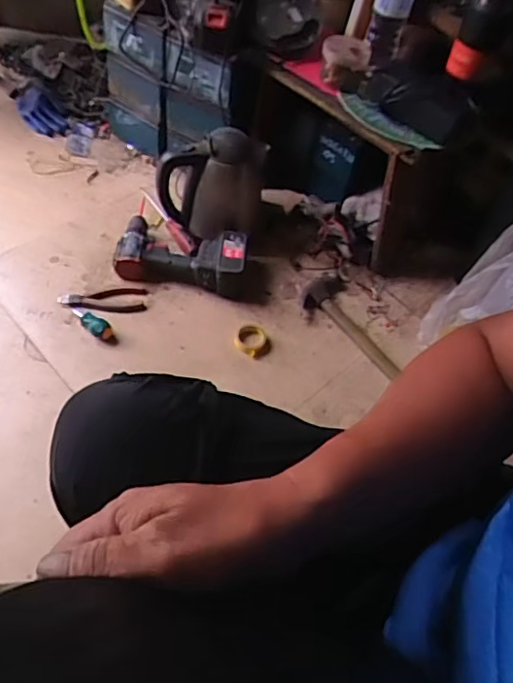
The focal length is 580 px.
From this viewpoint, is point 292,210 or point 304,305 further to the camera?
point 292,210

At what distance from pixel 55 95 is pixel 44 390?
833 mm

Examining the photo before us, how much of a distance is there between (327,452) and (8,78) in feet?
4.84

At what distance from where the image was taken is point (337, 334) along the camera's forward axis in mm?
1122

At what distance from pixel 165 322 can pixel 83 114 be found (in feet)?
2.20

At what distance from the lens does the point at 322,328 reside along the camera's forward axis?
112.3cm

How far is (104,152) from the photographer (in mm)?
1350

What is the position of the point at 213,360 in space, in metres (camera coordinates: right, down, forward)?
(-0.076, 0.033, 1.030)

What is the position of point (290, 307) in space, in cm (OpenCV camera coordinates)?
(6.8, -6.8, 113.5)

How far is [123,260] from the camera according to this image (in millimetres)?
1083

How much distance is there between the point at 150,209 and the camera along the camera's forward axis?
4.121 ft

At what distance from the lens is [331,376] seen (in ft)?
3.44

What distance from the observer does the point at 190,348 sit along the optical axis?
3.425ft

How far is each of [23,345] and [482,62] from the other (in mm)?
959

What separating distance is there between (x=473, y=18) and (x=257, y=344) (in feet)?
2.27

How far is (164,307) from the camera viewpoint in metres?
1.08

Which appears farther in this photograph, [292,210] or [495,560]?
[292,210]

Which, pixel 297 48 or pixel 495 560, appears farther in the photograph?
pixel 297 48

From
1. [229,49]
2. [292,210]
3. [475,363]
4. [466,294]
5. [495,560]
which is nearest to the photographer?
[495,560]

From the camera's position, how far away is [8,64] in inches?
57.63

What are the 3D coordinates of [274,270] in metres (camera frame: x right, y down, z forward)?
(0.037, -0.147, 1.190)

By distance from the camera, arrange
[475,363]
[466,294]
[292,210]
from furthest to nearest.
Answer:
[292,210]
[466,294]
[475,363]

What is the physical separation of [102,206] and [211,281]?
33.5cm
